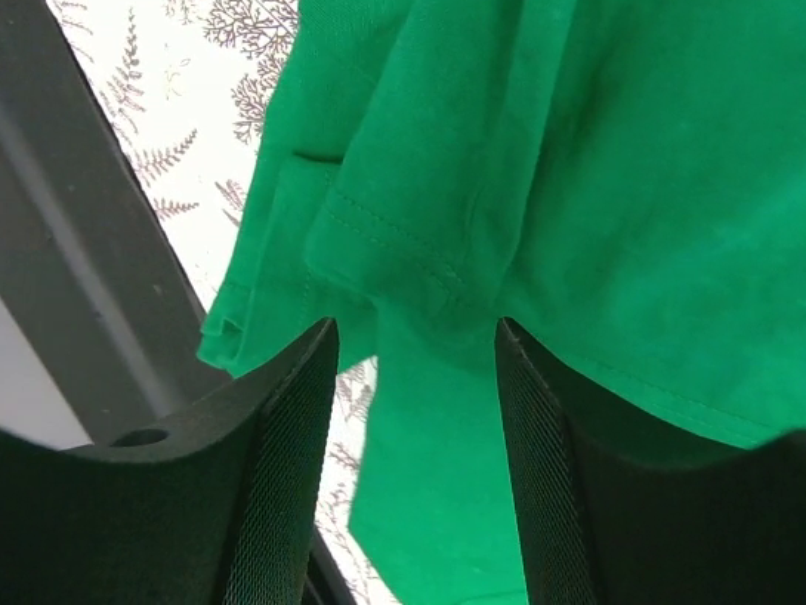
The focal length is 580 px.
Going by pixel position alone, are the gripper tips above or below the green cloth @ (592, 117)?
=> below
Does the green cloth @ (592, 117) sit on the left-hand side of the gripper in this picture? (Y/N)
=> N
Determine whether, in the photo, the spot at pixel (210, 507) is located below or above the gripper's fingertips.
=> below
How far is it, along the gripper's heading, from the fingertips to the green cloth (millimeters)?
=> 35
